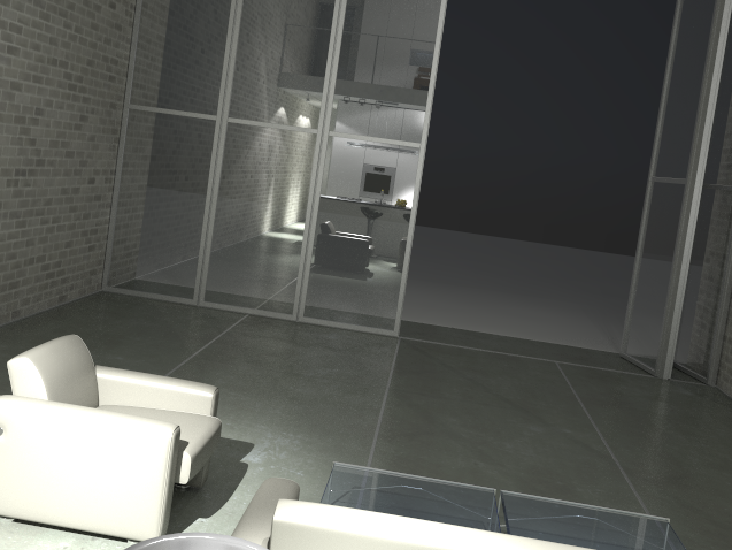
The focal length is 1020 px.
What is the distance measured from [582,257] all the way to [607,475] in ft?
72.0

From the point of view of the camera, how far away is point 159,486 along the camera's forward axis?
4348 mm

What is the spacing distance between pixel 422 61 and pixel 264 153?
1.89 m

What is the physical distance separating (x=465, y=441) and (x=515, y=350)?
415cm

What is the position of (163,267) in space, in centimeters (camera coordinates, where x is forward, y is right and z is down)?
(1085, -217, -8)

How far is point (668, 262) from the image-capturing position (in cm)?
1063

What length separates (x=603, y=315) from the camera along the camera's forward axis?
50.1ft

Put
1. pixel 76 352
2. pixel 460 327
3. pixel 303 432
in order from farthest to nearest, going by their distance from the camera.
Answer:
pixel 460 327, pixel 303 432, pixel 76 352

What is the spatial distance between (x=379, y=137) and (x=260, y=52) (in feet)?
5.05

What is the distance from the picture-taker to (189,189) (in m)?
10.8

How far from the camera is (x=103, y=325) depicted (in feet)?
29.9

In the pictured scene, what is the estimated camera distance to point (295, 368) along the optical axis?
8.47 meters

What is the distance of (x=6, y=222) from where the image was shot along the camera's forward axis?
8.20m

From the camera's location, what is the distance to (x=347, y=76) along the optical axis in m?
10.5

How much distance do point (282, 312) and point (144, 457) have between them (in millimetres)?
6484

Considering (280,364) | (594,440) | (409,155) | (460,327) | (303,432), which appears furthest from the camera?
(460,327)

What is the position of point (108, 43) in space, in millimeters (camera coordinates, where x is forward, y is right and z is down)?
(9945, -2558, -2300)

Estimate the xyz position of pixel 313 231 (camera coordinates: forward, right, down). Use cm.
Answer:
(1068, -56, -45)

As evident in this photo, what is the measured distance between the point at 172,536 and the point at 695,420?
7.33 metres

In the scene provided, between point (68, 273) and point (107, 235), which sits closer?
point (68, 273)

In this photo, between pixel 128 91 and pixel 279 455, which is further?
pixel 128 91

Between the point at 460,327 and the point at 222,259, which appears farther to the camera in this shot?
the point at 460,327

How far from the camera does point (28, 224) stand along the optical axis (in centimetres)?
865
